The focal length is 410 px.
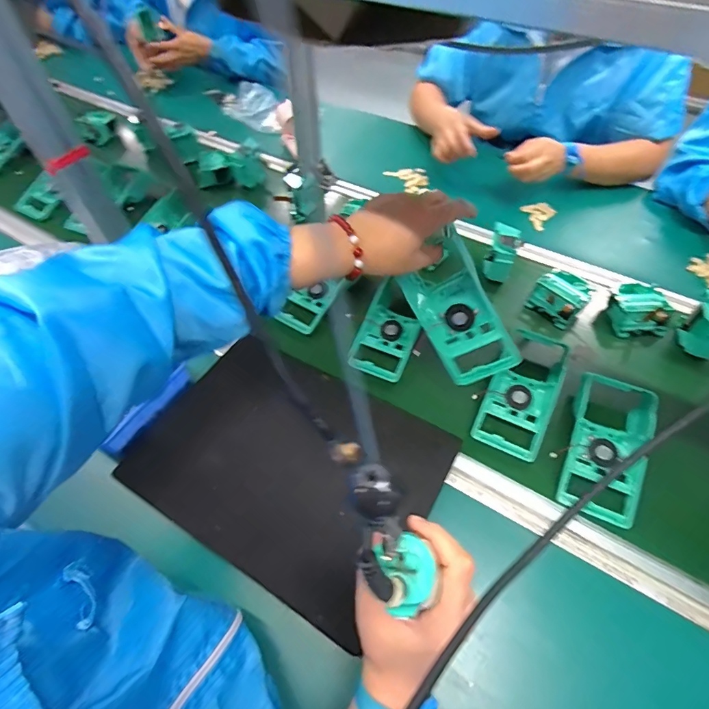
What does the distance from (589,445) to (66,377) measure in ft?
1.78

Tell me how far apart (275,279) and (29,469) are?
214mm

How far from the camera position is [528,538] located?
18.41 inches

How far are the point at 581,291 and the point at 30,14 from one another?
0.75 m

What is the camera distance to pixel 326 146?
3.640ft

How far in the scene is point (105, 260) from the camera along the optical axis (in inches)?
11.96

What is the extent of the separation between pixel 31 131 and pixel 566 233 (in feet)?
2.93

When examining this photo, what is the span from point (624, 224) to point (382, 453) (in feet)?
2.42

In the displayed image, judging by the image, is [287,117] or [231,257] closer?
[231,257]

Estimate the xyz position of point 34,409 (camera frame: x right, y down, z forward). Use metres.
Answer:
(-0.187, 0.032, 0.239)

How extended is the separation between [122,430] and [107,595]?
0.790 feet

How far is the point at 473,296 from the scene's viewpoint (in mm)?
481

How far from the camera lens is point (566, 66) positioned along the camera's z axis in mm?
815

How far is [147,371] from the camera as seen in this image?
31.4cm

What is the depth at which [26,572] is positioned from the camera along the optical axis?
0.23 m

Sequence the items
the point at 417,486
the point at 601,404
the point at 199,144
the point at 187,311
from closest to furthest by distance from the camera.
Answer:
the point at 187,311
the point at 417,486
the point at 601,404
the point at 199,144

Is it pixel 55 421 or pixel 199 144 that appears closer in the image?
pixel 55 421

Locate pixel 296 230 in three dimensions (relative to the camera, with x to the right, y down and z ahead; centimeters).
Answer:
(-5.5, -11.7, 38.6)

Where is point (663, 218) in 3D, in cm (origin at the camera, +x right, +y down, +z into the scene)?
(62.7, -27.6, 82.9)

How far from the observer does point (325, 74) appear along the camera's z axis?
149.0 centimetres

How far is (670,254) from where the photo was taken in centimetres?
77.0

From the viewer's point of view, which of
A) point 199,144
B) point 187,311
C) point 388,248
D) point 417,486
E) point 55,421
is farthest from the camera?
point 199,144

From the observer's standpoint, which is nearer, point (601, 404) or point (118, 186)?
point (601, 404)
